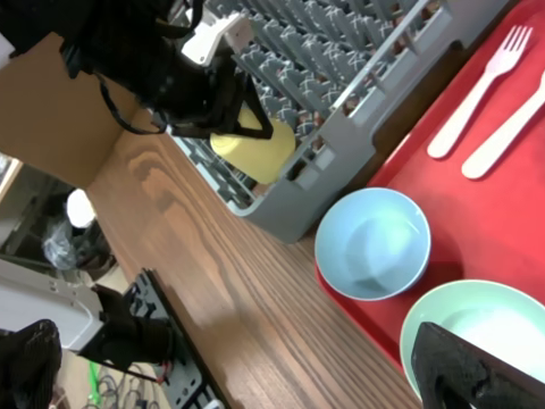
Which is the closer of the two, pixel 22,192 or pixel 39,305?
pixel 39,305
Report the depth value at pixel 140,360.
about 0.455 meters
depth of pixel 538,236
about 0.352 meters
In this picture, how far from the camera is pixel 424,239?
about 0.377 meters
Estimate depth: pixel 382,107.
about 0.440 meters
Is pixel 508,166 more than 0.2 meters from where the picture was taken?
yes
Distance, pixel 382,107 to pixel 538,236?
about 0.200 meters
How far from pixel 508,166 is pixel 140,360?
about 0.470 meters
